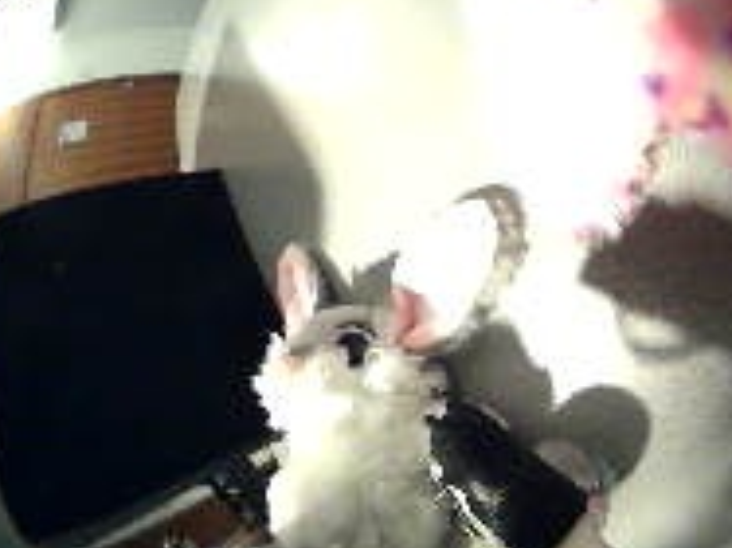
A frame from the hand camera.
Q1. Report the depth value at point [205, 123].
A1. It's 360mm away.

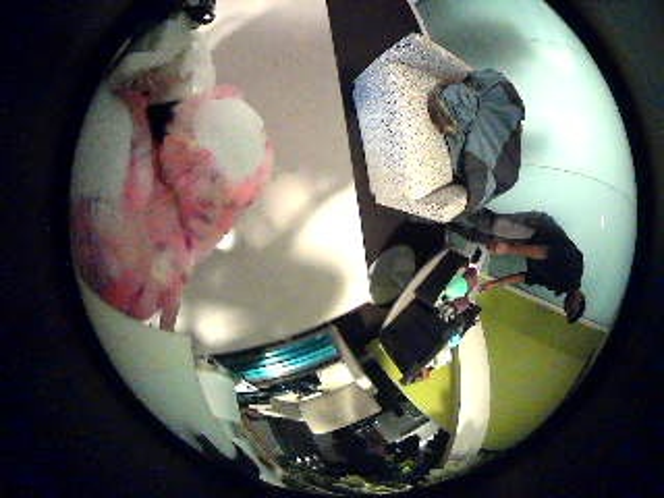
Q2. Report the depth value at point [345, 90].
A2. It's 826mm away.

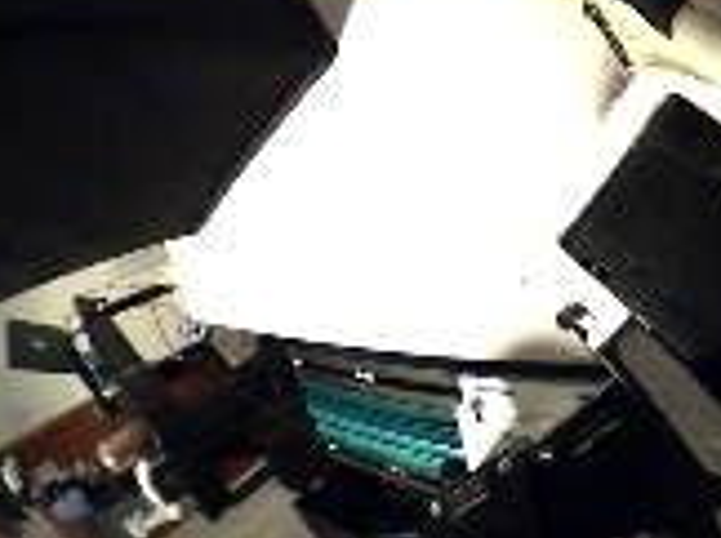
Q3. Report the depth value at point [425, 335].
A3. It's 213mm away.

